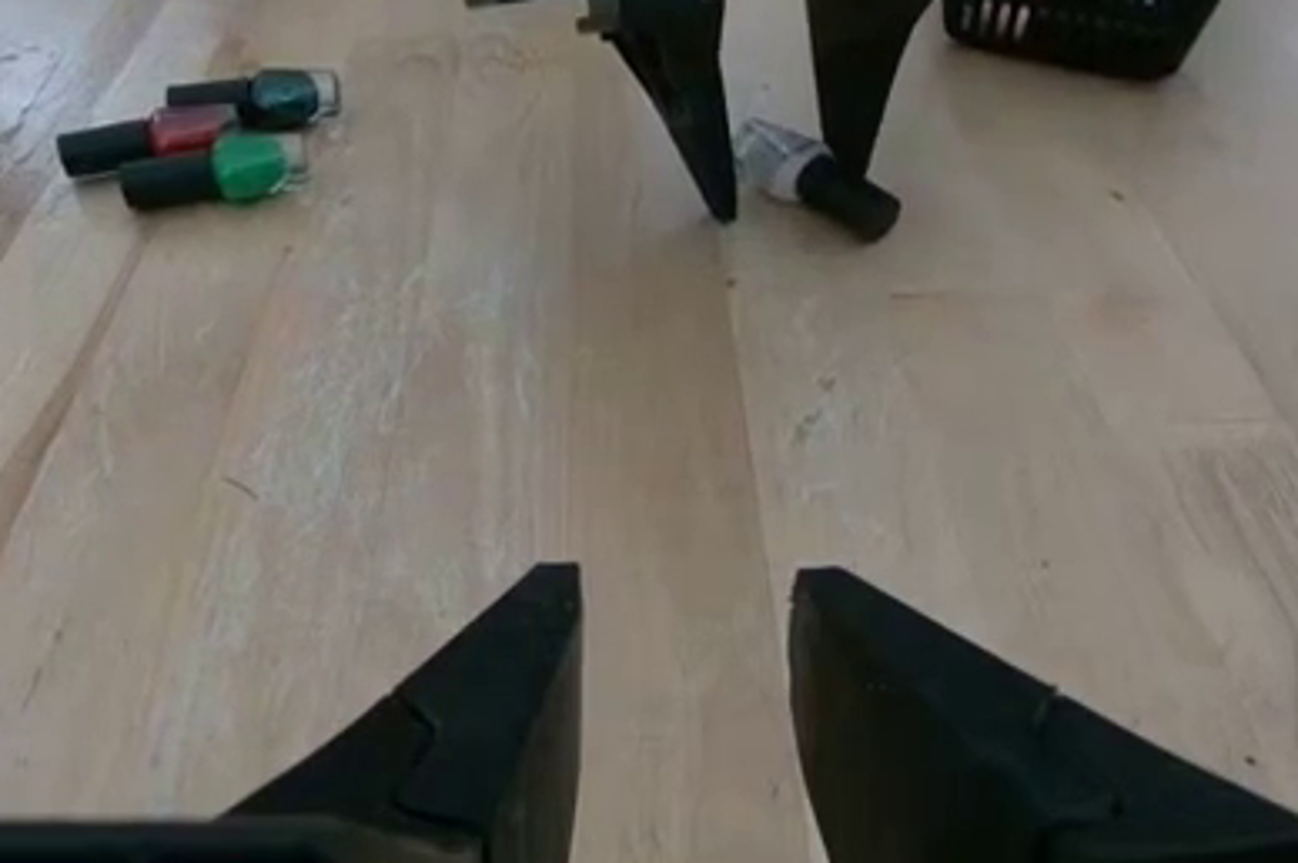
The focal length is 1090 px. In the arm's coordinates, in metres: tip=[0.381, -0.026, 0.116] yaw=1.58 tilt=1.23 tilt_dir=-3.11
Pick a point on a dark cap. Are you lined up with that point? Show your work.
Dark cap: pixel (841, 192)
Going straight down, the gripper lands: below the picture
Gap right in the picture ≈ 0.067 m
Gap up in the picture ≈ 0.238 m
Picture right, in the arm's axes = (cos(yaw), sin(yaw)) = (cos(1.58), sin(1.58)) = (-0.009, 1.000)
Picture up, in the arm's axes = (-sin(yaw), cos(yaw)) = (-1.000, -0.009)
Move = gap right · picture right + gap up · picture up = 0.067 · (-0.009, 1.000) + 0.238 · (-1.000, -0.009) = (-0.239, 0.065) m
Goal = tip + move = (0.381, -0.026) + (-0.239, 0.065) = (0.142, 0.039) m
Length of the move = √((-0.239)² + 0.065²) = 0.248 m
Lined up (within 0.02 m)? 0.248 ≥ 0.02, so no
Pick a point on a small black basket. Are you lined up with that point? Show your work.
Small black basket: pixel (1092, 5)
Going straight down, the gripper lands: below the picture
Gap right in the picture ≈ 0.171 m
Gap up in the picture ≈ 0.324 m
Picture right, in the arm's axes = (cos(yaw), sin(yaw)) = (cos(1.58), sin(1.58)) = (-0.009, 1.000)
Picture up, in the arm's axes = (-sin(yaw), cos(yaw)) = (-1.000, -0.009)
Move = gap right · picture right + gap up · picture up = 0.171 · (-0.009, 1.000) + 0.324 · (-1.000, -0.009) = (-0.326, 0.168) m
Goal = tip + move = (0.381, -0.026) + (-0.326, 0.168) = (0.055, 0.142) m
Length of the move = √((-0.326)² + 0.168²) = 0.367 m
Lined up (within 0.02 m)? 0.367 ≥ 0.02, so no
